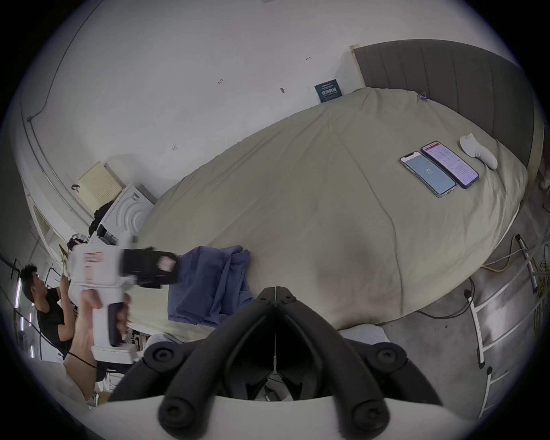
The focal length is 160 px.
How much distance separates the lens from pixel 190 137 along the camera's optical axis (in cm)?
111.0

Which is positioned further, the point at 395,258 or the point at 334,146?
the point at 334,146

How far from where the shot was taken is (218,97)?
36.01 inches

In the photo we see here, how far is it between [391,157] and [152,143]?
1671 millimetres

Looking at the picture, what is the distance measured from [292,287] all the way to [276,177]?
0.334 m

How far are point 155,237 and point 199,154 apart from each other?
821 mm

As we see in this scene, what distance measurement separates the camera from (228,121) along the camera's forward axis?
105.1cm

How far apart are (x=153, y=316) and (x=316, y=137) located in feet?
2.847

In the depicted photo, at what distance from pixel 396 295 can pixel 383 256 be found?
66mm

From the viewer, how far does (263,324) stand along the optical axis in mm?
72

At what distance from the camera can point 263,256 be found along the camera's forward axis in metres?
0.329

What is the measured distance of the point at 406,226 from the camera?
22.1 centimetres

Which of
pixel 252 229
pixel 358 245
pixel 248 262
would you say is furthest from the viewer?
pixel 252 229

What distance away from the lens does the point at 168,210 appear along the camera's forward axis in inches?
34.58

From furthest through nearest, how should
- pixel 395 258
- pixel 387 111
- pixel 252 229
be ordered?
1. pixel 387 111
2. pixel 252 229
3. pixel 395 258

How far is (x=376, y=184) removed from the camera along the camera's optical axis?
30.4cm

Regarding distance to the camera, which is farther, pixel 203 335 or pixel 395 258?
pixel 203 335

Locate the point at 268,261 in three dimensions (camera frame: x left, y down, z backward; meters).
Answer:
(0.014, 0.082, -0.318)

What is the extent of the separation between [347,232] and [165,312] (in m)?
0.548

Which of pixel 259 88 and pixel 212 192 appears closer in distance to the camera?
pixel 212 192

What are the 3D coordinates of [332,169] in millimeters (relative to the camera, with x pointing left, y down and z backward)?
(-150, -132, -395)

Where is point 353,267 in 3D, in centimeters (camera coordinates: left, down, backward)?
(-12.4, 7.6, -23.3)

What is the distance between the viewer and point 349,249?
10.01 inches
